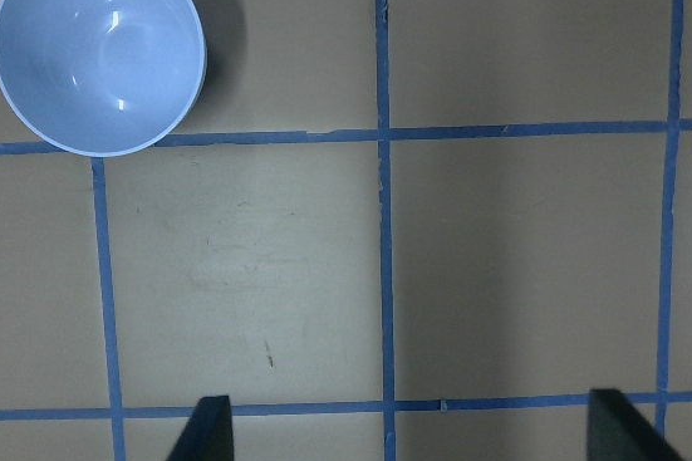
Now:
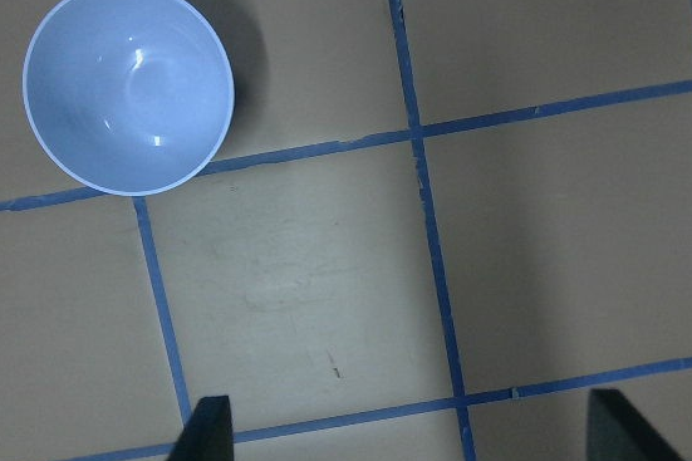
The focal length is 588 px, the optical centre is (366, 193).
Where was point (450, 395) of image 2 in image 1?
[379, 398]
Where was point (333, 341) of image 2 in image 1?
[272, 329]
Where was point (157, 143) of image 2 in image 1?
[121, 107]
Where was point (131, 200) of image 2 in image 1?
[89, 161]
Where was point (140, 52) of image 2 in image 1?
[117, 14]
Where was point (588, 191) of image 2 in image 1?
[543, 217]
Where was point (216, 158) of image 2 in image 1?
[180, 131]
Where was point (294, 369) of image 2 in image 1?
[230, 353]
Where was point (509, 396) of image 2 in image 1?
[437, 407]
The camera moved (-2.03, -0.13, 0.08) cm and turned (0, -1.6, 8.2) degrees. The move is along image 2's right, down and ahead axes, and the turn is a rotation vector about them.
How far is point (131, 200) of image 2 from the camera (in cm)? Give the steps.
Same point in image 1: (89, 161)
Lens distortion: small
With the camera's turn undone = (89, 161) rotated by (0, 1.6, -8.2) degrees = (107, 200)
Shift in x = 107 - 131 = -24 px
Pixels from centre = 107 - 366 = -259 px
Depth = (focal length * move right - pixels from centre * move ahead) / shift = (588 * (-2.03) - (-259) * 0.08) / (-24) = (-1193.64 - (-20.72)) / (-24) = -1172.92 / (-24) = 48.9 cm
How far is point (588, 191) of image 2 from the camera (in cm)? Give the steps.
Same point in image 1: (543, 217)
Lens distortion: small
With the camera's turn undone = (543, 217) rotated by (0, 1.6, -8.2) degrees = (563, 190)
Shift in x = 563 - 588 = -25 px
Pixels from centre = 563 - 366 = 197 px
Depth = (focal length * move right - pixels from centre * move ahead) / shift = (588 * (-2.03) - 197 * 0.08) / (-25) = (-1193.64 - 15.76) / (-25) = -1209.4 / (-25) = 48.4 cm
